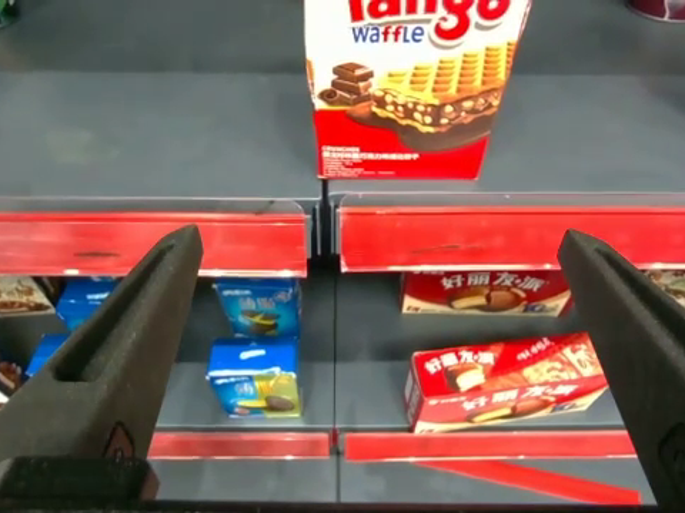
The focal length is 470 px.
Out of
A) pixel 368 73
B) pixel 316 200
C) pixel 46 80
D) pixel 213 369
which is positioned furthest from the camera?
pixel 213 369

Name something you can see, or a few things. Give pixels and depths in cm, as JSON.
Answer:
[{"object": "waffle box", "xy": [417, 86], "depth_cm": 22.8}]

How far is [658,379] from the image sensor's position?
0.085m

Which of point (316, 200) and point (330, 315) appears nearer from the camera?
point (316, 200)

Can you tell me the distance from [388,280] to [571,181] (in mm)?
442

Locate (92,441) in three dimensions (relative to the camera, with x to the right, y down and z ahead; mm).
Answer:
(-37, 27, 69)

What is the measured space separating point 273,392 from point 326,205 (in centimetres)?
31.8

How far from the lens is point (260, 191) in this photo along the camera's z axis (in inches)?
11.38

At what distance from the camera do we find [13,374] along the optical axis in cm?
55.2

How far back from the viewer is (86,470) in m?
0.060

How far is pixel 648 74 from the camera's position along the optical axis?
34.6 cm

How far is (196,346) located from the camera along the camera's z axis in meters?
0.625

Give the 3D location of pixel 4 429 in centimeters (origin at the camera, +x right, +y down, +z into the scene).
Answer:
(-4.9, 2.5, 6.7)

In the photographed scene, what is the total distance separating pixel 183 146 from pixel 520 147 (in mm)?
224

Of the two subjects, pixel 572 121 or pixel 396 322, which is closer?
pixel 572 121

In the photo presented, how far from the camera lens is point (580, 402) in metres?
0.555

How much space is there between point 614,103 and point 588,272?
0.898ft

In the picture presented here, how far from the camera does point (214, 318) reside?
2.132 ft
